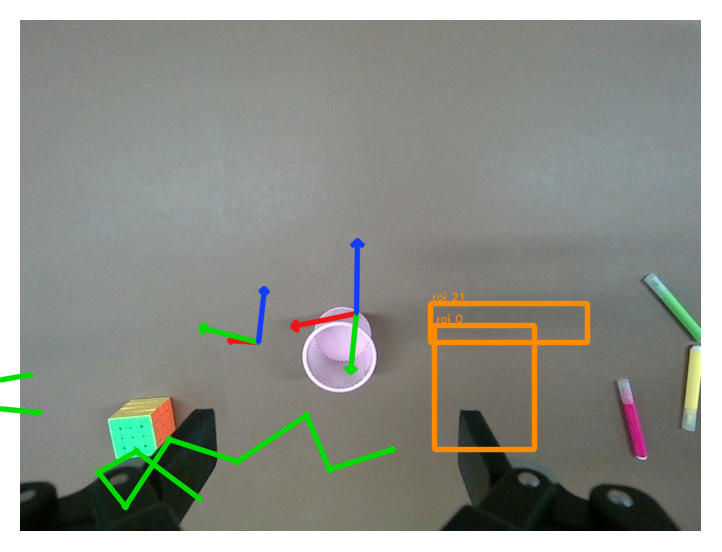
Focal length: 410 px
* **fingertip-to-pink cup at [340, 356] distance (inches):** 17.0
